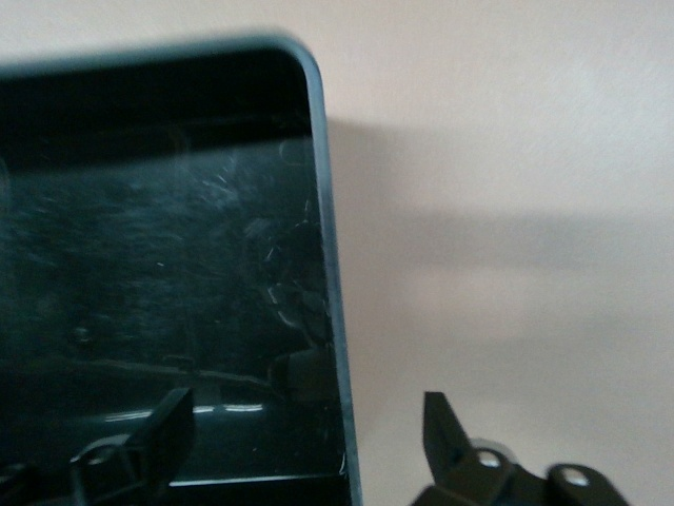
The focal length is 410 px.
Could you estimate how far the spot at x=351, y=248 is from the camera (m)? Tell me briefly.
The spot at x=351, y=248 has a depth from the camera of 0.227 meters.
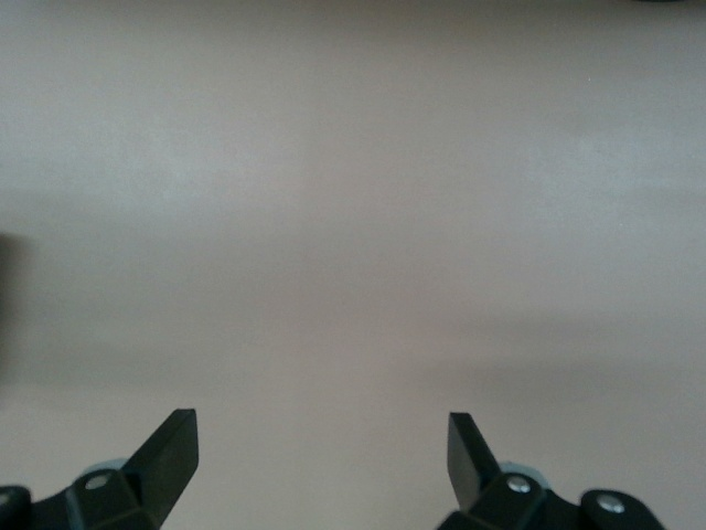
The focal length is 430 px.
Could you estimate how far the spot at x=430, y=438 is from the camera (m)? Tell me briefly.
The spot at x=430, y=438 has a depth from the camera of 0.590 meters.
